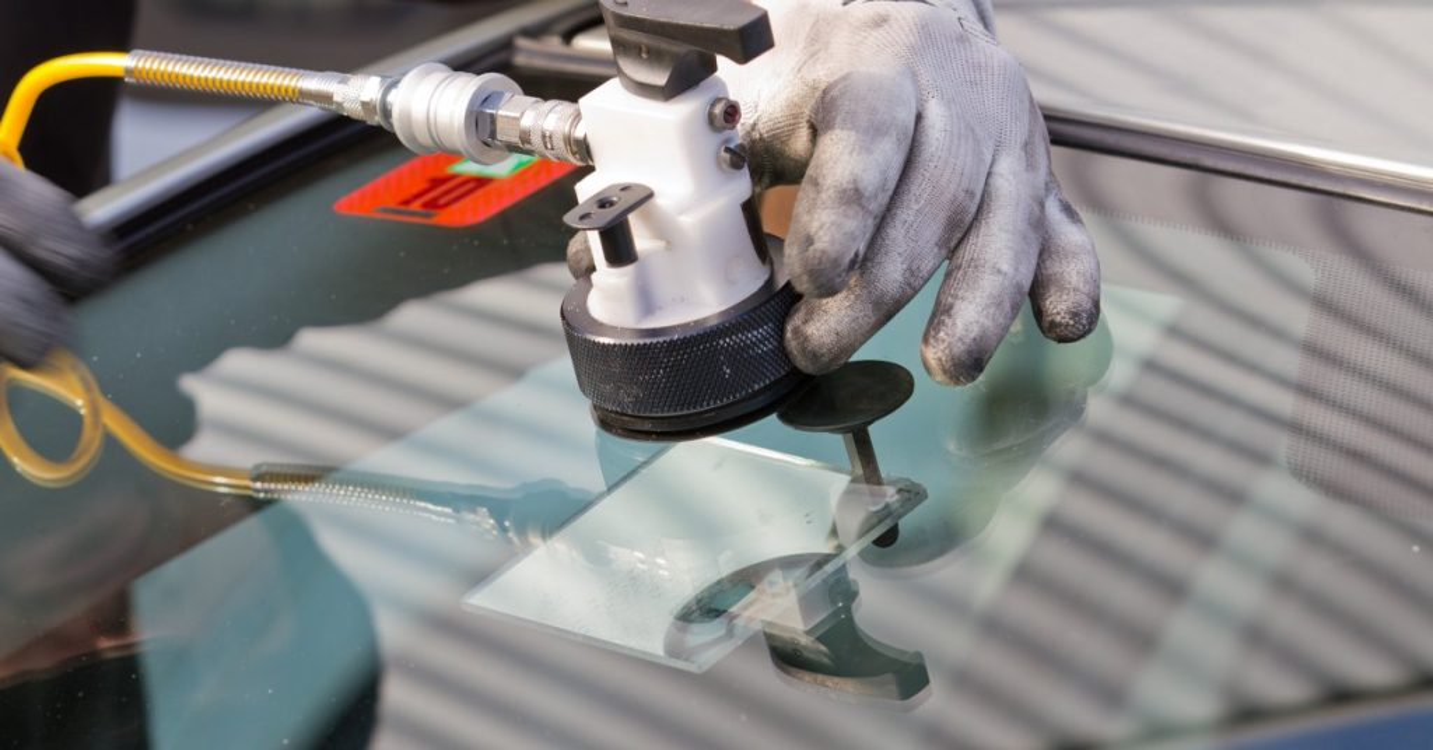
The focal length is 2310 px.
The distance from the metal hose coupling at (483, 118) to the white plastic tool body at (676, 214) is 8.4 cm.
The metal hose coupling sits 72.2 cm from the camera.
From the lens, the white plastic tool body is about 67.4 cm away.
